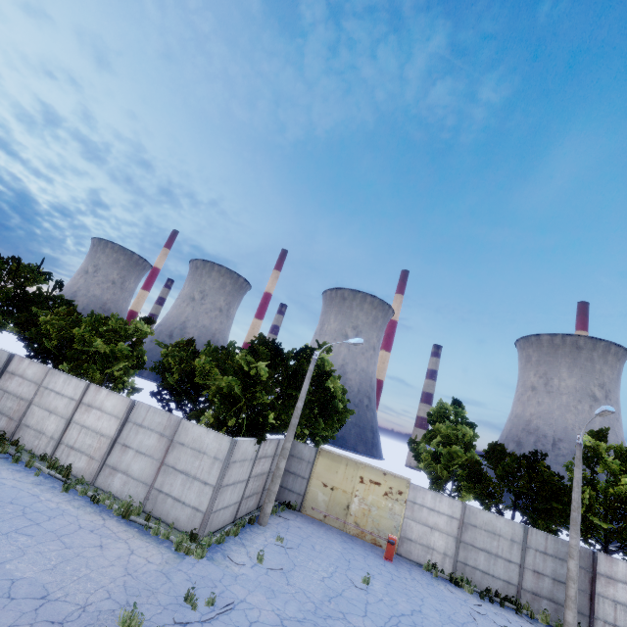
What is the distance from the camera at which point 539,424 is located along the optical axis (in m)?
76.1

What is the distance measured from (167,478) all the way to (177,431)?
5.97 ft

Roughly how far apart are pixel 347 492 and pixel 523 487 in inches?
420

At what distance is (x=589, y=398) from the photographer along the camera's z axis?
7419cm

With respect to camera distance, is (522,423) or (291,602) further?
(522,423)

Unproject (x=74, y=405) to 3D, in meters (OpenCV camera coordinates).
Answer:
(-11.43, 4.39, 15.02)

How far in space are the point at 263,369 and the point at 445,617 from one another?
41.9 ft

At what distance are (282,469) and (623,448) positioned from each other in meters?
22.4

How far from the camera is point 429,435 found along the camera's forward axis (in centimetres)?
3097

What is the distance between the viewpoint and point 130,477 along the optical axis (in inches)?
523

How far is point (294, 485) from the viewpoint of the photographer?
19.7 meters

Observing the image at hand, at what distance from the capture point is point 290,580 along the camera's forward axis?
36.9ft

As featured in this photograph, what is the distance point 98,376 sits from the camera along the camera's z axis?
17.4m

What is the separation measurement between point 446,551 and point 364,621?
357 inches

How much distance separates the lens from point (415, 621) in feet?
37.1

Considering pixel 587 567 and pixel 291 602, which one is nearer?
pixel 291 602

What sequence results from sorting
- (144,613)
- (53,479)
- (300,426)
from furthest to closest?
(300,426) → (53,479) → (144,613)

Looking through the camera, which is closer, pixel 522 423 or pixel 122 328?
pixel 122 328

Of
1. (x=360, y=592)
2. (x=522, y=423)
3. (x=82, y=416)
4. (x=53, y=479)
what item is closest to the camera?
(x=360, y=592)

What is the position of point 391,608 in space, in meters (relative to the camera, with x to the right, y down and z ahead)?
(2.88, 10.93, 11.60)

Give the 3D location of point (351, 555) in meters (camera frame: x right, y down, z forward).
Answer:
(1.82, 11.73, 15.16)

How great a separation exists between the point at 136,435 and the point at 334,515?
40.0 feet

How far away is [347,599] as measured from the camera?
1127 centimetres
